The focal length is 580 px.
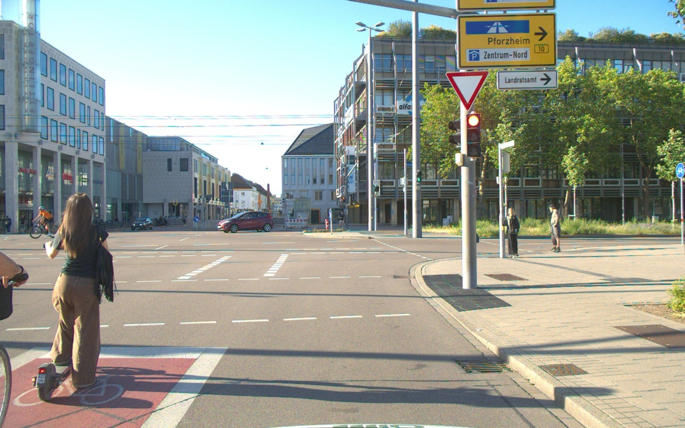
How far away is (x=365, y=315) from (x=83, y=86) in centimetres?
8052

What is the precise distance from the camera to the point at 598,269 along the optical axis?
13.9 meters

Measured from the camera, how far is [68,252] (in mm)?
4855

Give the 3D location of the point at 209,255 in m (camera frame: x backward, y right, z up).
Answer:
(-19.35, -4.67, -1.46)

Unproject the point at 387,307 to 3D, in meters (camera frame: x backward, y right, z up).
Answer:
(-9.21, 0.63, -1.48)

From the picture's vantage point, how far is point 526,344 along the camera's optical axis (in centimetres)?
644

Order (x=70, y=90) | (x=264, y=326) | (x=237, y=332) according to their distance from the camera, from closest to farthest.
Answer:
(x=237, y=332) < (x=264, y=326) < (x=70, y=90)

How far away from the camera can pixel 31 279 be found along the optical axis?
3244 mm

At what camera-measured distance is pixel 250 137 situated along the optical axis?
3374 cm

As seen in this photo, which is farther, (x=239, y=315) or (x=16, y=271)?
(x=239, y=315)

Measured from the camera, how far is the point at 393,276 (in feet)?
43.8

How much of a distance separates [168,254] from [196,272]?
596 centimetres

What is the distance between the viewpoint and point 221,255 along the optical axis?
19365 millimetres

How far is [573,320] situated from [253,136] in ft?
92.3

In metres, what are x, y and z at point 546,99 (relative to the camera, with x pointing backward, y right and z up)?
(-58.94, 20.32, 10.84)

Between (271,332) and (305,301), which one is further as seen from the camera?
(305,301)

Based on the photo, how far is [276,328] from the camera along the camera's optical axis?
7.45 metres

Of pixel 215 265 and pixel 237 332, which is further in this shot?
pixel 215 265

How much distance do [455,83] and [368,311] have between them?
491cm

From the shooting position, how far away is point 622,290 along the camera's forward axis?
1021 cm

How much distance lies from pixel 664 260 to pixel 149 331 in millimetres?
14175

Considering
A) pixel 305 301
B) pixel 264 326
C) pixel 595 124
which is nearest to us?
pixel 264 326

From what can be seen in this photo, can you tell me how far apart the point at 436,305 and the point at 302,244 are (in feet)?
52.2
